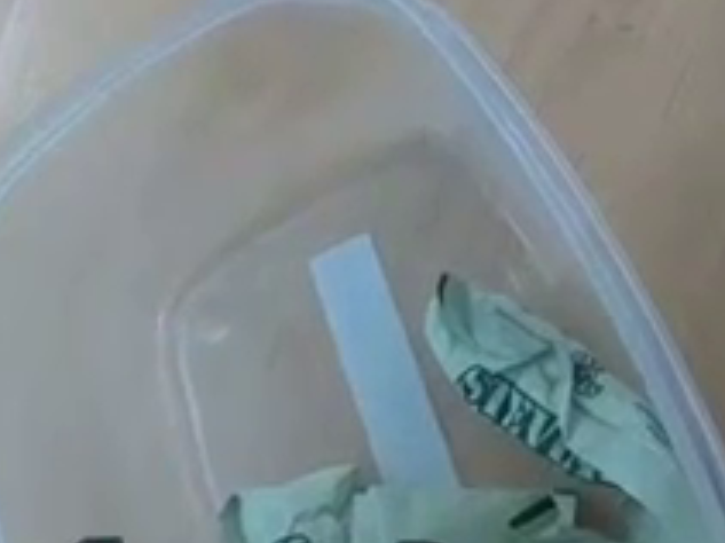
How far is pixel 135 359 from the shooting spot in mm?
204

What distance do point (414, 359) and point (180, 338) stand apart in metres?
0.045

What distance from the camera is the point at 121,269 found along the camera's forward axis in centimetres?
20.8

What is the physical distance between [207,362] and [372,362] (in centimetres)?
3.1

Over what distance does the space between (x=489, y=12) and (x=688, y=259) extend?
0.166 ft

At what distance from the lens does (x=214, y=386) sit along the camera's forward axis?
0.197 meters

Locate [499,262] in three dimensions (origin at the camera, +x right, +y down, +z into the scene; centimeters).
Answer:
(2.0, -0.1, 18.1)

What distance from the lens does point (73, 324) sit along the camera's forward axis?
0.691ft

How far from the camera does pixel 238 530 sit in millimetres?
178

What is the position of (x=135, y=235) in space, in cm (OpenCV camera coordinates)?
(-4.3, -0.7, 20.8)

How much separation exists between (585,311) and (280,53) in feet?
0.232

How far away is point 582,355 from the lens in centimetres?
15.5

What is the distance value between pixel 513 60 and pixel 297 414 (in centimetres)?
6.6

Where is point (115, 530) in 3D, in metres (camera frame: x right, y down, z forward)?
(-0.046, 0.048, 0.201)

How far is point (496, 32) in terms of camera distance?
18.7 cm

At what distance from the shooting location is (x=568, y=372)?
6.01 inches

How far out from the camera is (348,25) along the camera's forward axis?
19.7 centimetres
